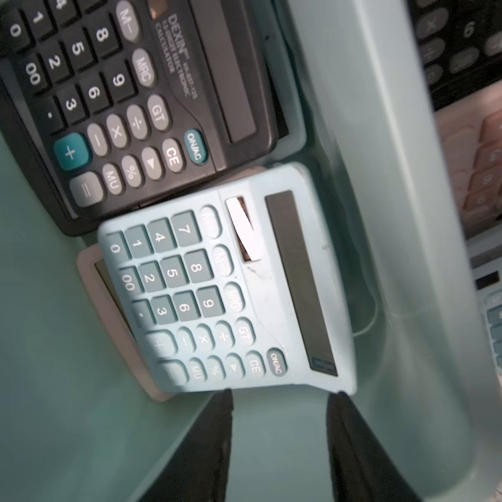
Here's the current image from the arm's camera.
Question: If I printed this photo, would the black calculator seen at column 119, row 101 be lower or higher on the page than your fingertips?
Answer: Higher

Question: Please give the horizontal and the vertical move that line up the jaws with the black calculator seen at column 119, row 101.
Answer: Left 91 mm, up 85 mm

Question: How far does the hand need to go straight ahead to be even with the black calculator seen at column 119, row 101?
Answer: Around 108 mm

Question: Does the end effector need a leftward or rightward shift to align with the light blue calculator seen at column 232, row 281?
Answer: Left

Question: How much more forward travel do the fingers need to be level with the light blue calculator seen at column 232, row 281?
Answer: Around 75 mm

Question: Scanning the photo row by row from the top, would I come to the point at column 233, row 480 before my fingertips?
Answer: No

